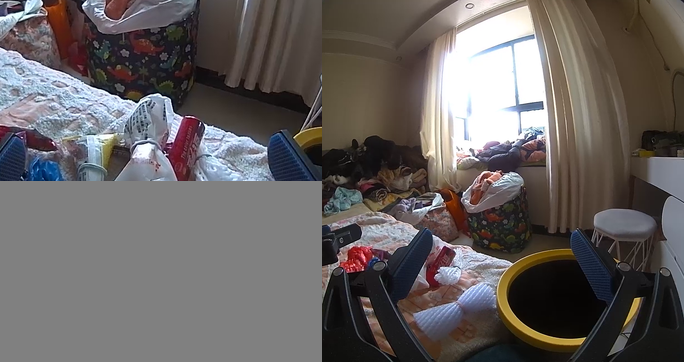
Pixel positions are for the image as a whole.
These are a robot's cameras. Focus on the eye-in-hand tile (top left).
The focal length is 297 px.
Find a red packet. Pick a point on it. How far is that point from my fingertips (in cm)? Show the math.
Where the fingertips would meet: at (141, 135), depth ≈ 13.1 cm
Red packet: at (186, 148), depth ≈ 30.9 cm
Forward = object depth - fingertip depth = 30.9 - 13.1 = 17.8 cm
Right of the fingertips ≈ 4.9 cm
Down from the fingertips ≈ 6.4 cm
Distance = √(forward² + right² + down²) = √(17.8² + 4.9² + 6.4²) = 19.5 cm
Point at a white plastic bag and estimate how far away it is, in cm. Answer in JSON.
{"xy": [149, 178], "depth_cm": 24.3}
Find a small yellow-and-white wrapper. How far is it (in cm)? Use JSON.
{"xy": [92, 168], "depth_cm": 28.3}
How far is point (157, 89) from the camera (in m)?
1.290
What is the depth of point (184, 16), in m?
1.200
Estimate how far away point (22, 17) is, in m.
1.309
